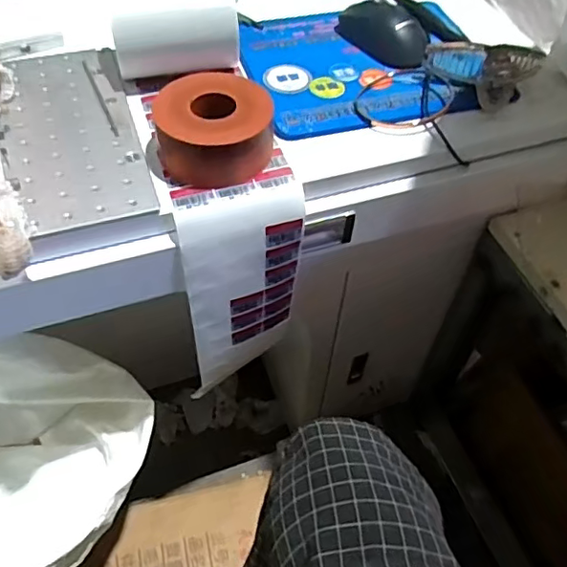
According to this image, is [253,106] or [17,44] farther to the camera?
[17,44]

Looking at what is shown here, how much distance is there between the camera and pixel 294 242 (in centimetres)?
50.2

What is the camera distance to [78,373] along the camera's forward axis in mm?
688

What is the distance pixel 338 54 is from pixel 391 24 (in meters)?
0.062

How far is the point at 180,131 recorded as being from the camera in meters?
0.440

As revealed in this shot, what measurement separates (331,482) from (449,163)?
0.304 metres

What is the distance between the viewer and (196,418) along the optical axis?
105.9 cm

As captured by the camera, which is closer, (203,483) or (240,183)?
(240,183)

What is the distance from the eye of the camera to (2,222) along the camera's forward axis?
39.7 centimetres

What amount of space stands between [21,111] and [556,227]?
1.760 ft

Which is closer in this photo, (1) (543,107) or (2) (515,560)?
(1) (543,107)

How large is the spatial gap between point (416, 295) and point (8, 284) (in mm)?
600

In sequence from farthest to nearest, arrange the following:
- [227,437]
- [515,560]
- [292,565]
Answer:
[227,437], [515,560], [292,565]

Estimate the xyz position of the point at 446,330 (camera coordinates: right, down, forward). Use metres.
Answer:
(0.229, 0.066, 0.788)

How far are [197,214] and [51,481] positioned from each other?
1.348 ft

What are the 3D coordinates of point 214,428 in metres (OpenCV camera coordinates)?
(-0.130, 0.275, 1.065)

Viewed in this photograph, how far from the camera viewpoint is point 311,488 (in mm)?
402

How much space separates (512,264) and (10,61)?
0.561m

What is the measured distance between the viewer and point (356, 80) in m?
0.566

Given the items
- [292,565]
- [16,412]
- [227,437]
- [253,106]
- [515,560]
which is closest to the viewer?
[292,565]

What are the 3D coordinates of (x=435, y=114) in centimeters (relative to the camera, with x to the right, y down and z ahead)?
(14.6, -16.3, 53.7)

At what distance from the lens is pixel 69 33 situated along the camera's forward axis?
59.1 cm

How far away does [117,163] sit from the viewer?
1.551 feet
